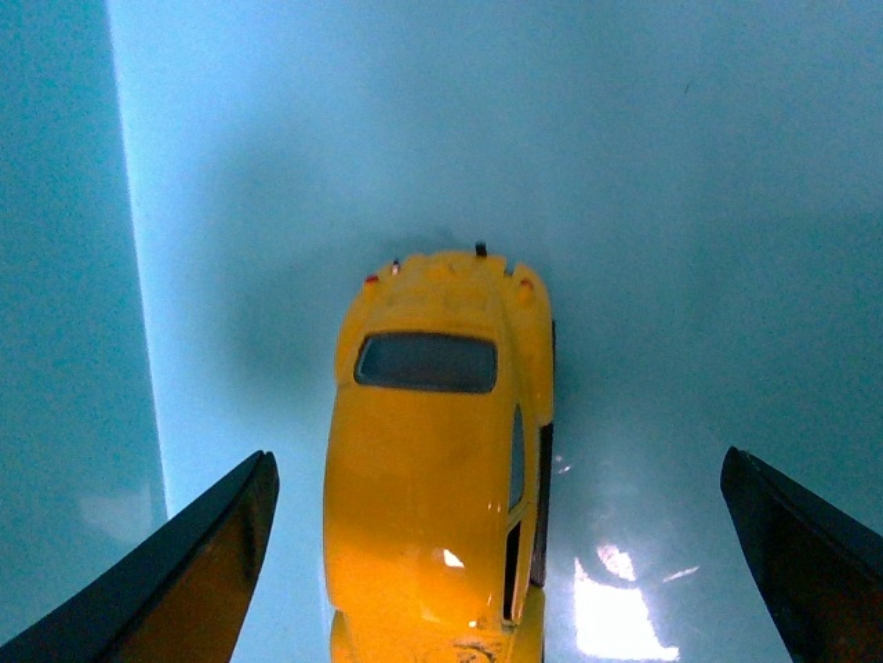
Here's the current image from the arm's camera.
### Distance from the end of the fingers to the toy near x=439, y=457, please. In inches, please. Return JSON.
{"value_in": 0.5}

